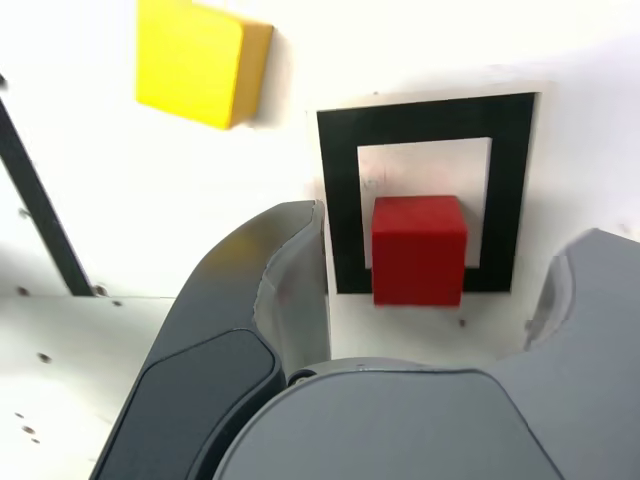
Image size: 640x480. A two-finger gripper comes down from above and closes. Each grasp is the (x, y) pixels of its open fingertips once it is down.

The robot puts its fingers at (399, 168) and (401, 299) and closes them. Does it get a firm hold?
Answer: Yes

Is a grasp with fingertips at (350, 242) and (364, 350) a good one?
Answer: No

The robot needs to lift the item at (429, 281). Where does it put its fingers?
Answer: [[352, 238], [477, 240]]

